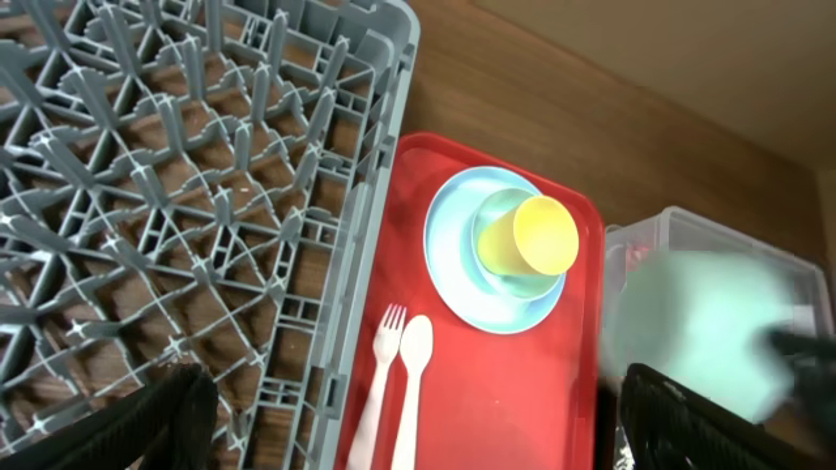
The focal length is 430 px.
Prompt: Moving forward 50 cm along where it's aimed, does the hand stay short of the yellow cup at (527, 246)?
[1] Yes [2] No
Response: [2] No

Prompt: From the fingertips, how far forward (along the gripper axis) is the light blue plate at (498, 313)?
[1] 99 cm [2] 30 cm [3] 55 cm [4] 179 cm
Response: [2] 30 cm

Prompt: Shift needed to aim at the red tray at (506, 413), excluding any forward motion?
[1] right by 9 cm and down by 29 cm [2] left by 9 cm and up by 29 cm [3] right by 9 cm and up by 29 cm [4] left by 9 cm and down by 29 cm
Response: [1] right by 9 cm and down by 29 cm

Prompt: Give the lateral move that would center the gripper on the light blue plate at (498, 313).
[1] left by 8 cm [2] right by 8 cm
Response: [2] right by 8 cm

